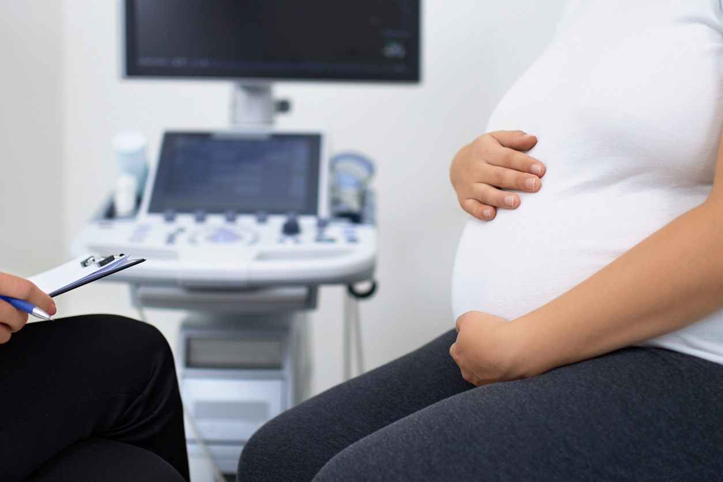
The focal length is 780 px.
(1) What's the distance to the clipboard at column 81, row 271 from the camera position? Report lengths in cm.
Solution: 98.8cm
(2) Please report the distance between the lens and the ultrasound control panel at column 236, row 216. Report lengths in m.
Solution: 1.484m
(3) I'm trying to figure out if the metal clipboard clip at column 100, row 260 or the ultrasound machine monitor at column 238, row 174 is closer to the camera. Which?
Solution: the metal clipboard clip
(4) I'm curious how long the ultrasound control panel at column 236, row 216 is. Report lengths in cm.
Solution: 54.7cm
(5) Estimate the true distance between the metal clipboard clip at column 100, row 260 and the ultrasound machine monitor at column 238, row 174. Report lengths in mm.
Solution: 570mm
